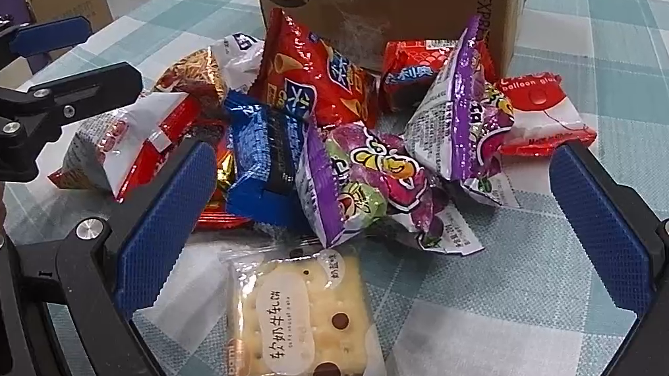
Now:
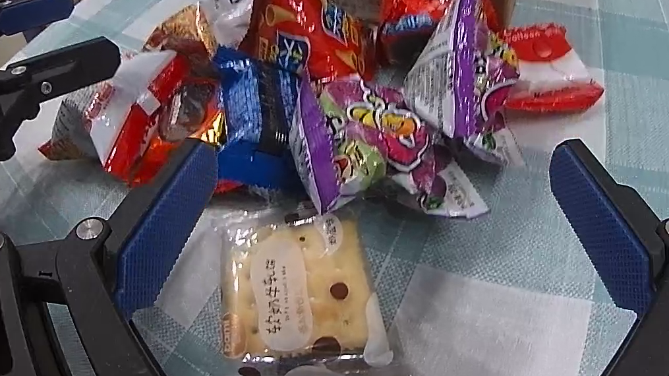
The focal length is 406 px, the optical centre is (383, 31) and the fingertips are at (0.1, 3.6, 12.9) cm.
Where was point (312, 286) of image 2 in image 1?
[315, 316]
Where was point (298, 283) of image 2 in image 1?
[302, 313]
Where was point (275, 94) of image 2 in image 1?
[283, 137]
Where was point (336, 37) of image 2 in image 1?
[341, 86]
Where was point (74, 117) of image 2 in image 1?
[87, 149]
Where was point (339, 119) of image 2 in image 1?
[343, 162]
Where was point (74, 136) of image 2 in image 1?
[86, 168]
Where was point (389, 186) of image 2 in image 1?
[389, 225]
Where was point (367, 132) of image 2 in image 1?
[369, 174]
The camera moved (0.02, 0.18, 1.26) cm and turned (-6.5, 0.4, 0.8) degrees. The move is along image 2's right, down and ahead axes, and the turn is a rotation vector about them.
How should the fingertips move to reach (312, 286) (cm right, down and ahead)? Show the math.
Same point in image 1: (315, 316)
Lens distortion: too large to triangulate
Depth ≈ 12.9 cm
Right of the camera ≈ -2.7 cm
Down from the camera ≈ 9.6 cm
From the fingertips = (right, down, depth) - fingertips = (-2.7, 9.6, 12.9) - (0.1, 3.6, 12.9) = (-2.8, 6.0, 0.0) cm
Would the fingertips close on that exact spot? no
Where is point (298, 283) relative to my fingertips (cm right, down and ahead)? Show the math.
Same point in image 1: (302, 313)
Lens distortion: too large to triangulate
Depth ≈ 12.9 cm
Right of the camera ≈ -3.2 cm
Down from the camera ≈ 9.5 cm
From the fingertips = (right, down, depth) - fingertips = (-3.2, 9.5, 12.9) - (0.1, 3.6, 12.9) = (-3.3, 5.9, 0.0) cm
Would the fingertips close on that exact spot? no
